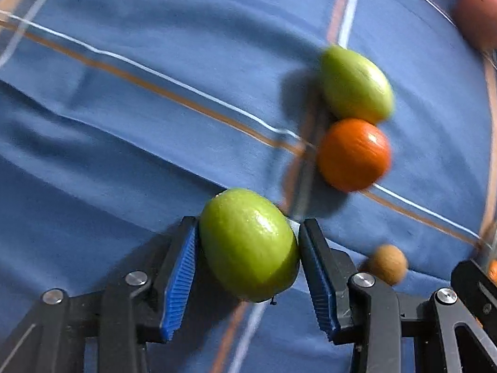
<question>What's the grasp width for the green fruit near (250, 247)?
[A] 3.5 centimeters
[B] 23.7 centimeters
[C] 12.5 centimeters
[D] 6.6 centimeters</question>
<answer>A</answer>
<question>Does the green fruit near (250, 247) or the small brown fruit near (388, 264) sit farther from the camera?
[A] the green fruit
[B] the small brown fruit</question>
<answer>B</answer>
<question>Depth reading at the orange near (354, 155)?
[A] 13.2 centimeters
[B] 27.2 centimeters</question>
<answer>A</answer>
